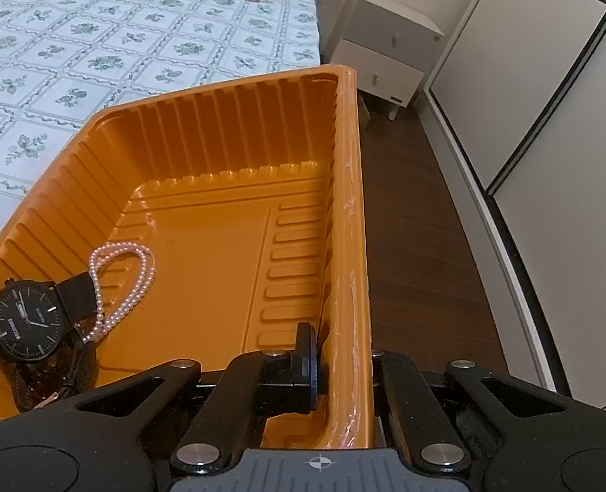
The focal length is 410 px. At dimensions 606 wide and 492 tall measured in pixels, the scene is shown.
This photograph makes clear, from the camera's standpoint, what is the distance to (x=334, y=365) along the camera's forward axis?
111 millimetres

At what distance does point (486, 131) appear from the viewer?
1415 mm

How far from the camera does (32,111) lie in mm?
337

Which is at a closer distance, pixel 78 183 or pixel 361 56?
pixel 78 183

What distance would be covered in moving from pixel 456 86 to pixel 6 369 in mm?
1882

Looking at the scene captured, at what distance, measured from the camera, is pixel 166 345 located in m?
0.20

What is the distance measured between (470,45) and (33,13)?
171.7 cm

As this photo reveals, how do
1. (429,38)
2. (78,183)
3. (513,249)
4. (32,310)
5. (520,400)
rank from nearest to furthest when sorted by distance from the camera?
(520,400) < (32,310) < (78,183) < (513,249) < (429,38)

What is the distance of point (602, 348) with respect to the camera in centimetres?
78.9

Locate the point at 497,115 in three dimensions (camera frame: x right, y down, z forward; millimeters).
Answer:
(711, -481, 1365)

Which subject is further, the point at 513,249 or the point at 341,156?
the point at 513,249

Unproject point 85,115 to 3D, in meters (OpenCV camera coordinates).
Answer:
(-0.217, -0.127, 0.359)

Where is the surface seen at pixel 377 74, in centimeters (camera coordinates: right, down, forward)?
(30.7, -71.9, 162.9)

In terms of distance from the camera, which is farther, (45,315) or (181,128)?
(181,128)

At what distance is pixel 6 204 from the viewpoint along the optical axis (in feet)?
0.85

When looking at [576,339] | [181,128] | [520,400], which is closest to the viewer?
[520,400]

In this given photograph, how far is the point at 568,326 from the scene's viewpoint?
2.998ft

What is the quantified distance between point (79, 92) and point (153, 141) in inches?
6.67

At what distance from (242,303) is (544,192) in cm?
117.3

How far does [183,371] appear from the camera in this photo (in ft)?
0.28

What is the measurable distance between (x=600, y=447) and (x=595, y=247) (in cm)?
108.5

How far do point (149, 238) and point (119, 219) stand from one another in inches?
1.71

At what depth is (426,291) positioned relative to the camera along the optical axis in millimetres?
1165
